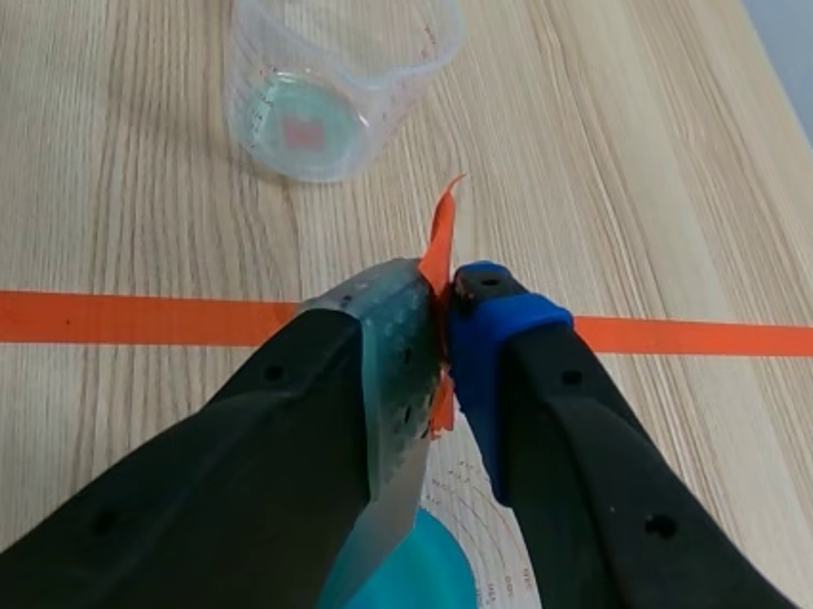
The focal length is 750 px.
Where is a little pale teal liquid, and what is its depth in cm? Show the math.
Pixel: (307, 131)
Opposite edges: (250, 111), (362, 148)
Size in the image = √((362 - 250)² + (148 - 111)²) = 118 px
Actual size ≈ 4.8 cm
Depth = focal length × actual size / size in the image = 750 × 4.8 / 118 = 30.5 cm
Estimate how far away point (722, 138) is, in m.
0.521
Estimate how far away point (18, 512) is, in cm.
23.3
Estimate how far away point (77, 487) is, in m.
0.243
